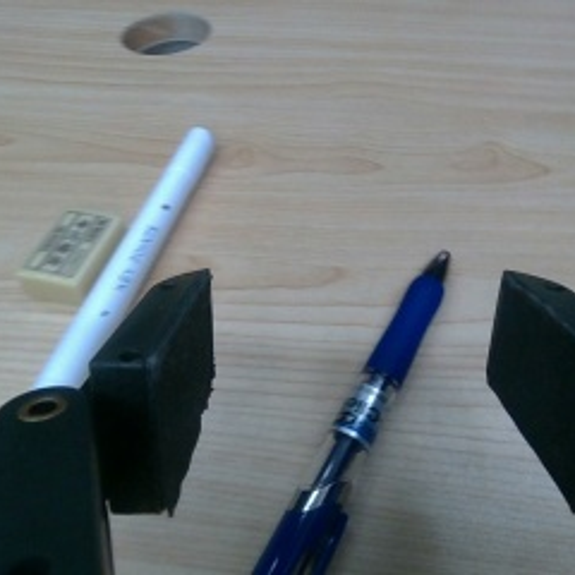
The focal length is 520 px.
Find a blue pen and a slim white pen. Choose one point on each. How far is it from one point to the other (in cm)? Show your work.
Blue pen: at (300, 549), depth ≈ 11.6 cm
Slim white pen: at (106, 305), depth ≈ 15.8 cm
Gap across the image ≈ 7.9 cm
Depth gap = 15.8 - 11.6 = 4.2 cm
Straight-line distance = √(gap across the image² + depth gap²) = √(7.9² + 4.2²) = 8.9 cm
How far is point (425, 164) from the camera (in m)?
0.213
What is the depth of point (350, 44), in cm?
27.6
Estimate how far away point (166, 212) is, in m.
0.185
